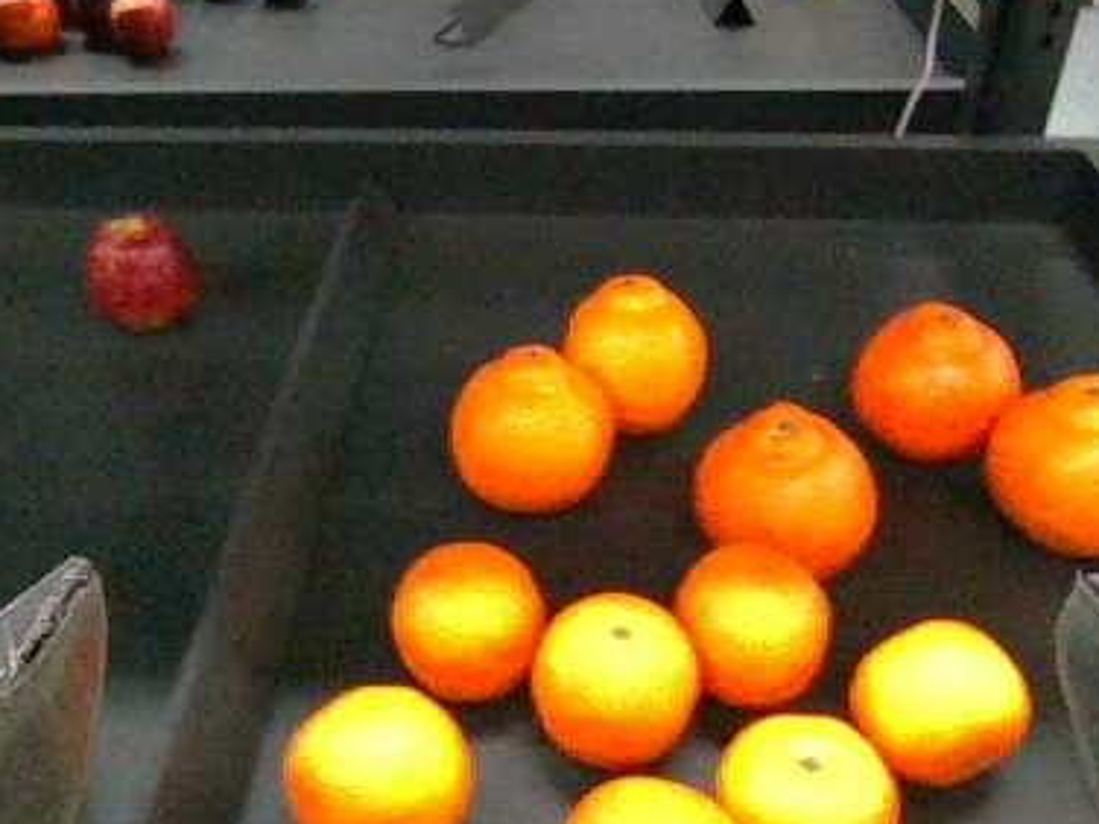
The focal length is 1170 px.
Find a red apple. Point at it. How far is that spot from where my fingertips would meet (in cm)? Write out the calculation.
Where the fingertips would meet: at (577, 611), depth ≈ 10.0 cm
Red apple: at (144, 270), depth ≈ 83.9 cm
Forward = object depth - fingertip depth = 83.9 - 10.0 = 73.9 cm
Right of the fingertips ≈ -25.4 cm
Down from the fingertips ≈ -8.0 cm
Straight-line distance = sqrt(forward^2 + right^2 + down^2) = sqrt(73.9^2 + (-25.4)^2 + (-8.0)^2) = 78.6 cm
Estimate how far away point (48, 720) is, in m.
0.09
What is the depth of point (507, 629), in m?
0.56
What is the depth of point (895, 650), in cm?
53.3
